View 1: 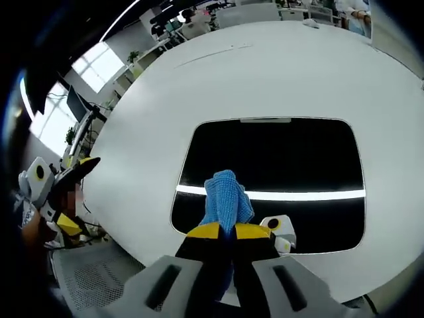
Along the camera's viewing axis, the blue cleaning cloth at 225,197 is 109 mm out.
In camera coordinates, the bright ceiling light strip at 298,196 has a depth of 116 mm.
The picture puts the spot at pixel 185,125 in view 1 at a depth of 233 mm.
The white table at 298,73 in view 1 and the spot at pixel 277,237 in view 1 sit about 278 mm from each other.
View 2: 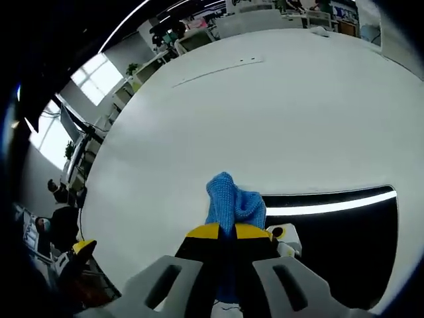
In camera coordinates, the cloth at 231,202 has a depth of 110 mm.
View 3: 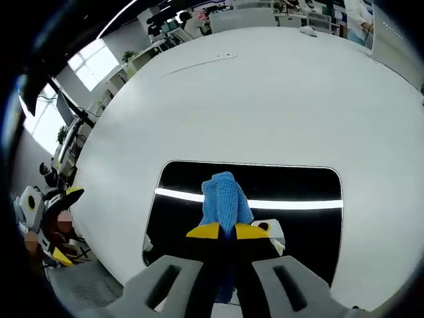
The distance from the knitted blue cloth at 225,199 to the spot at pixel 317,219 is 96 mm.
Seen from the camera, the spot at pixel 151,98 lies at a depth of 341 mm.
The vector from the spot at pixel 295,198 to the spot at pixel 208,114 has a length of 181 mm.
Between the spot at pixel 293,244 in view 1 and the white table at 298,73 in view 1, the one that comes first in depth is the spot at pixel 293,244 in view 1.
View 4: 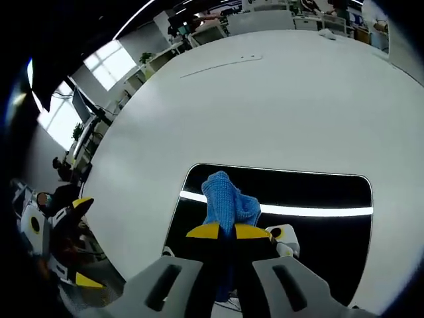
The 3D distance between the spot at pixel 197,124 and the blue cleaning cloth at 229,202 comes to 175 mm.
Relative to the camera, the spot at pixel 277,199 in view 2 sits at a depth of 127 mm.
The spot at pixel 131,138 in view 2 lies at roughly 353 mm from the camera.
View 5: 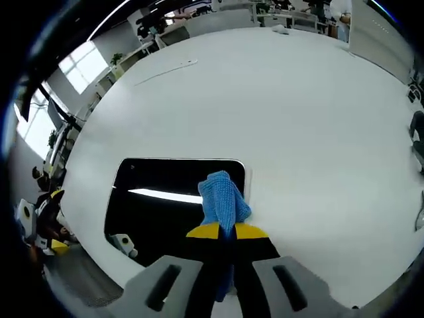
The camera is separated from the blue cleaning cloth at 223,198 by 110 mm.
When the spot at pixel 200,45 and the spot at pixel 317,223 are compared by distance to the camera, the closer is the spot at pixel 317,223.
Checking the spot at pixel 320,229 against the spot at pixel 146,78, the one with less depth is the spot at pixel 320,229.
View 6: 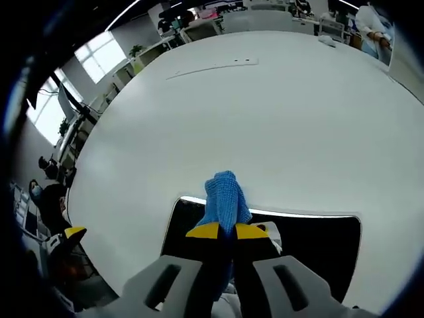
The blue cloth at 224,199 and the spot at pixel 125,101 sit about 581 mm from each other.
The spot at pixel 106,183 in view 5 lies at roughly 216 mm from the camera.
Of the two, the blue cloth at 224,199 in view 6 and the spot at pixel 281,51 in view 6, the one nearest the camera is the blue cloth at 224,199 in view 6.
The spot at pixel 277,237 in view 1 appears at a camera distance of 106 mm.
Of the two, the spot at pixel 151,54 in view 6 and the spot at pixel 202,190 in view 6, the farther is the spot at pixel 151,54 in view 6.
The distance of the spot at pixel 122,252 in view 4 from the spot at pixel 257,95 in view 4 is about 378 mm.
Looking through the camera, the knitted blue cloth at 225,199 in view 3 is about 107 mm away.
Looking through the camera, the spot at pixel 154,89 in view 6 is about 392 mm away.
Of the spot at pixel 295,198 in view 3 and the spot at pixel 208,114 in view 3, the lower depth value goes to the spot at pixel 295,198 in view 3.
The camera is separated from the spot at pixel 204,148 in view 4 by 208 mm.
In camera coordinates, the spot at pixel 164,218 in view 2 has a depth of 171 mm.
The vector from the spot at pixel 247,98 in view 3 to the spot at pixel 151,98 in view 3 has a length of 285 mm.
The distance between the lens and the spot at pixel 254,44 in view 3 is 364 mm.
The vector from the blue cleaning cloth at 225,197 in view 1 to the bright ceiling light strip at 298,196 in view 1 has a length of 73 mm.
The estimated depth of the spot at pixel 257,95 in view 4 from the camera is 230 mm.
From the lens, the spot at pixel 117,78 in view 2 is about 3364 mm away.
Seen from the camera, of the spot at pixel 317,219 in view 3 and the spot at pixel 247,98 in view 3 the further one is the spot at pixel 247,98 in view 3.
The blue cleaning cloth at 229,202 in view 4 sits 110 mm from the camera.
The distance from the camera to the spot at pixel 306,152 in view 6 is 156 mm.
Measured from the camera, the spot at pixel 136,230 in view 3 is 160 mm away.
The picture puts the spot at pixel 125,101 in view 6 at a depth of 443 mm.
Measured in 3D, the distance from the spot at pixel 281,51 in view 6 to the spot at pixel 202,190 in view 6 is 505 mm.
